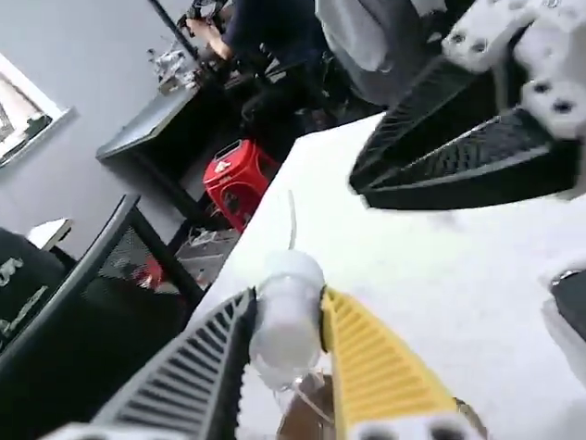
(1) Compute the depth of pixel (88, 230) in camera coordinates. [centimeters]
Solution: Maybe 214.7 cm.
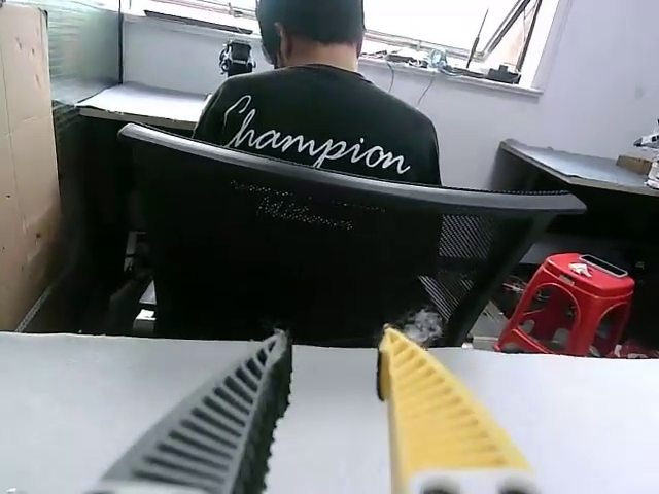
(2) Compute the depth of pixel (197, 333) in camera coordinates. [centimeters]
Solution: Maybe 58.1 cm.
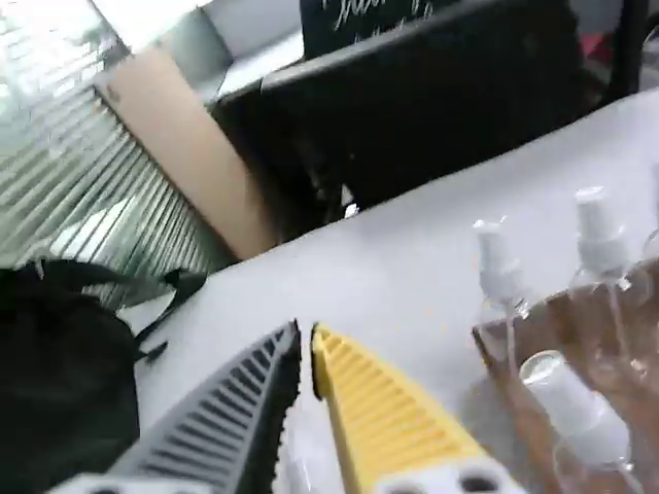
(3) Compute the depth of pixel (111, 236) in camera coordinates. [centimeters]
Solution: Maybe 82.9 cm.
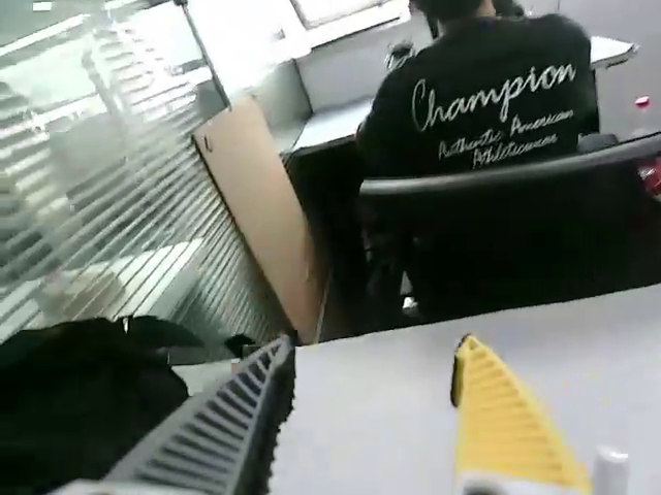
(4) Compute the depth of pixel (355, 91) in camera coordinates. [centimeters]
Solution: Maybe 188.7 cm.
